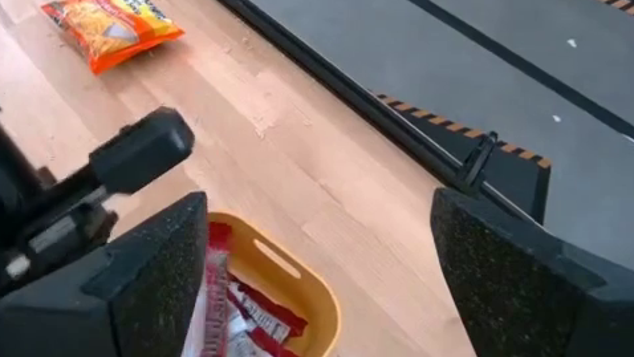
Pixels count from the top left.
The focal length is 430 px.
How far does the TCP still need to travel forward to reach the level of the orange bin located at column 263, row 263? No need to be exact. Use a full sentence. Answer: In the pointing direction, the distance still to close between the jaws and the orange bin located at column 263, row 263 is 21 centimeters.
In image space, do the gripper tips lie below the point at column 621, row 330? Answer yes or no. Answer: No.
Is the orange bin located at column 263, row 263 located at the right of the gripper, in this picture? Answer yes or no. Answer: no
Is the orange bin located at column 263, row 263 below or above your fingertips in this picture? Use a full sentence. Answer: In the picture, the orange bin located at column 263, row 263 is below the fingertips.
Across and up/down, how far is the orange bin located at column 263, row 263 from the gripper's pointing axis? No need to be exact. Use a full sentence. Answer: It's 2 centimeters left and 17 centimeters down in the gripper's frame.
